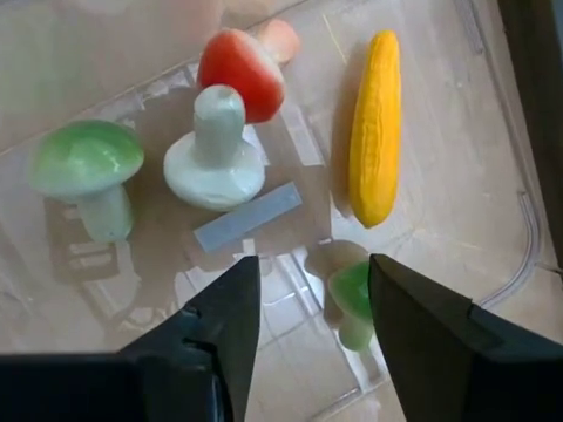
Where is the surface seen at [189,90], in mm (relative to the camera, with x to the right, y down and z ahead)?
(-30, -39, 124)

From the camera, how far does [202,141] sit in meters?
0.102

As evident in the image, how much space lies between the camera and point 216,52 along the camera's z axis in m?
0.101

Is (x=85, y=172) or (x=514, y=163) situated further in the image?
(x=514, y=163)

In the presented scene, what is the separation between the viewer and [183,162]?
0.348 feet

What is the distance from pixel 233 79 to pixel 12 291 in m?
0.099

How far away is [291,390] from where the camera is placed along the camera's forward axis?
0.155m

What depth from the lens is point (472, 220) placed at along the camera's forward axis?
0.162 m

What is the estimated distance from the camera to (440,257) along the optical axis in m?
0.161

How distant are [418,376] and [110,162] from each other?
0.088 meters

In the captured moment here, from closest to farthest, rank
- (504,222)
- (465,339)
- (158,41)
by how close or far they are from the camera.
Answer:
(465,339) < (158,41) < (504,222)

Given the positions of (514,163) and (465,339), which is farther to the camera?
(514,163)

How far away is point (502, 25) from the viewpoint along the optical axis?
0.489 feet

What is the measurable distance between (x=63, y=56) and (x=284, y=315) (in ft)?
0.378

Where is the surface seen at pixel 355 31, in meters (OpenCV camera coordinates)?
(0.026, -0.064, 0.135)

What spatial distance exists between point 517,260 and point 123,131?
0.170m

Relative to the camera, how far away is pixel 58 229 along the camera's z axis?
12.2 cm
